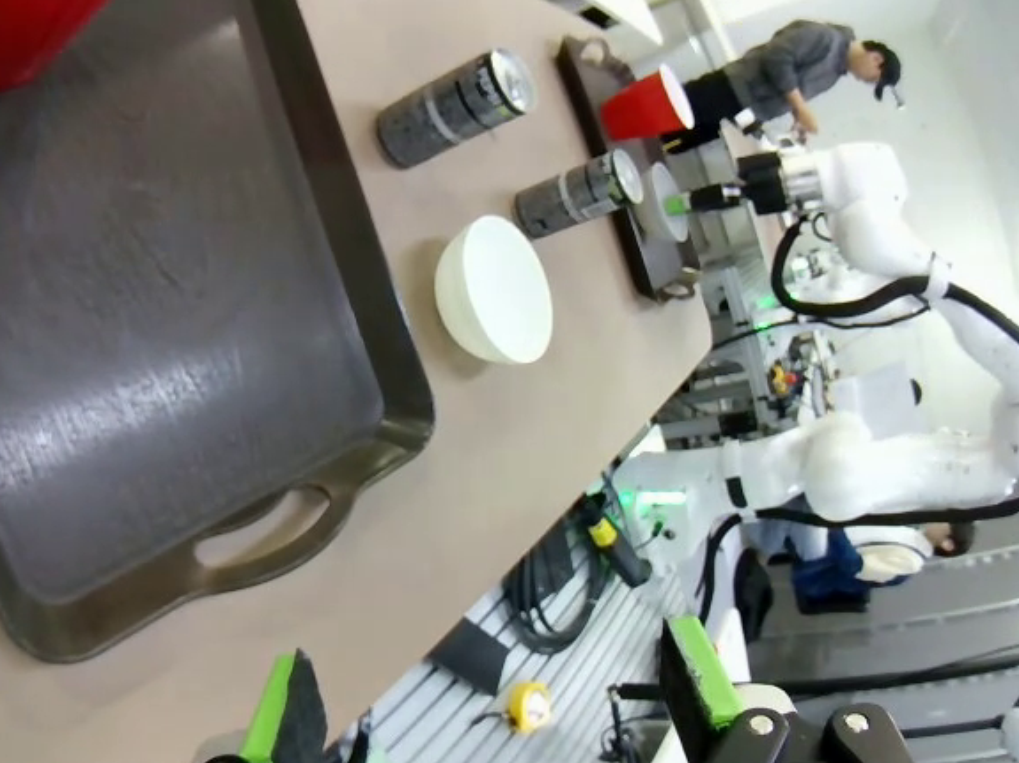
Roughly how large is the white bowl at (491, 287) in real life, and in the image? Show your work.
Real size ≈ 10.5 cm
Edge pixels: (469, 225), (515, 364)
Size in the image = √((515 − 469)² + (364 − 225)²) = 146 px
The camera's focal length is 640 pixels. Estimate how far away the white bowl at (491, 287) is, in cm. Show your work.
Distance = focal length × real size ÷ size in the image = 640 × 10.5 ÷ 146 = 46.0 cm
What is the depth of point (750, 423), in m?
2.513
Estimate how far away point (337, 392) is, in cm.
38.3
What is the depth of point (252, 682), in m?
0.300
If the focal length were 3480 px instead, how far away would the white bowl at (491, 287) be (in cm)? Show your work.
Distance = focal length × real size ÷ size in the image = 3480 × 10.5 ÷ 146 = 250.3 cm
